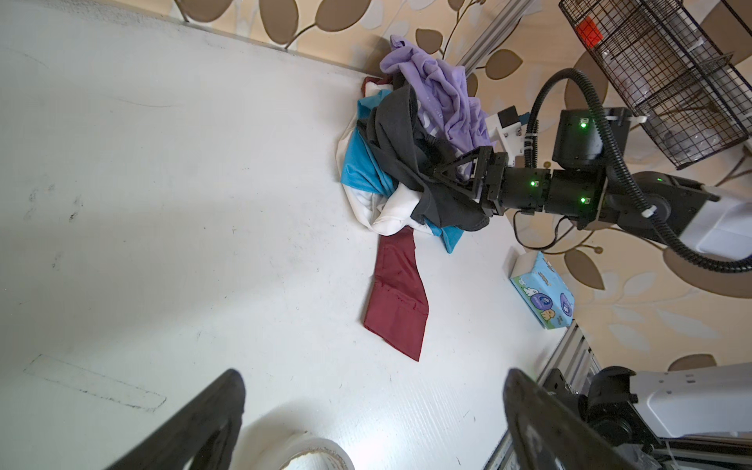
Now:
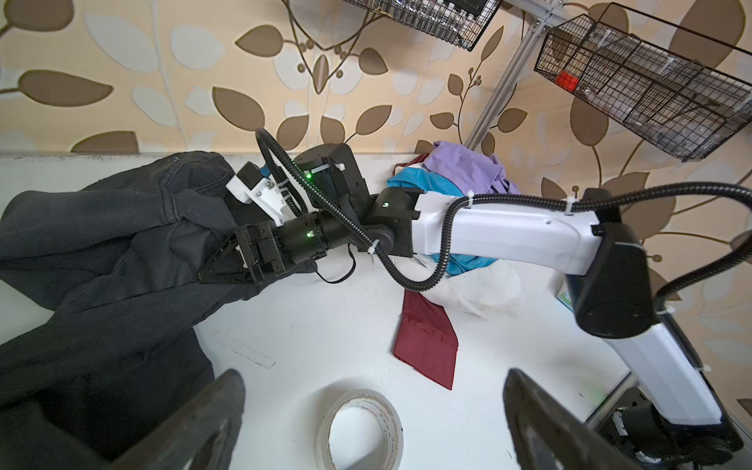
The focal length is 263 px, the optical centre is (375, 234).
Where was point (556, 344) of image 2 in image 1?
[505, 330]
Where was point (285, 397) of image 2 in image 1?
hidden
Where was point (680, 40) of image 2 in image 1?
[715, 19]
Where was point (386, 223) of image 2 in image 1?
moved
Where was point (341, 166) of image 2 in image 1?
moved
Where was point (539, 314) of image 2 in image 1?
[494, 297]
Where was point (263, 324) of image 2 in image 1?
[143, 334]
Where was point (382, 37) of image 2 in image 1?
out of view
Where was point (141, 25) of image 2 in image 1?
out of view
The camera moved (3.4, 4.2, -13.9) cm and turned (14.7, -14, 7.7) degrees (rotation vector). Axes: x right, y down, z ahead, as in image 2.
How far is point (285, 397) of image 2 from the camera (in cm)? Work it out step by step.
In image 1: hidden, so can't triangulate
Depth by eye ≈ 32.6 cm
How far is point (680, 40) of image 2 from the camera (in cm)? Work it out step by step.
In image 1: (715, 19)
Lens distortion: small, but non-square pixels can throw off triangulation
Depth by eye ≈ 51.8 cm
